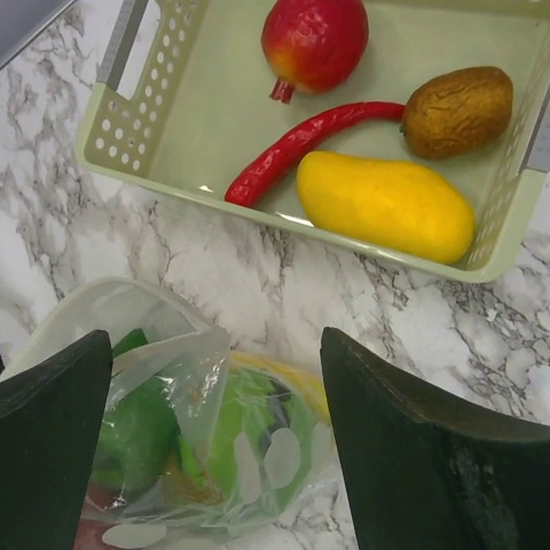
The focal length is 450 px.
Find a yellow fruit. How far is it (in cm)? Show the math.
Location: (397, 205)
Edge pixels: (297, 176), (475, 226)
Span in the image = sqrt((475 - 297)**2 + (226 - 176)**2) = 185 px
Physical span ~ 11.6 cm
Depth = focal length * physical span / span in the image = 450 * 11.6 / 185 = 28.2 cm
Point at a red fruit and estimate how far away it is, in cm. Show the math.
Location: (315, 39)
Edge pixels: (264, 51), (363, 51)
Span in the image = 363 - 264 = 99 px
Physical span ~ 6.9 cm
Depth = focal length * physical span / span in the image = 450 * 6.9 / 99 = 31.4 cm
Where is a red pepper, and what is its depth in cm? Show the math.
Location: (274, 163)
Edge pixels: (226, 193), (384, 102)
Span in the image = sqrt((384 - 226)**2 + (193 - 102)**2) = 182 px
Physical span ~ 13.1 cm
Depth = focal length * physical span / span in the image = 450 * 13.1 / 182 = 32.4 cm
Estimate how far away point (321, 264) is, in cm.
34.3
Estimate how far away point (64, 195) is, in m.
0.439
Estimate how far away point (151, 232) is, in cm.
39.9
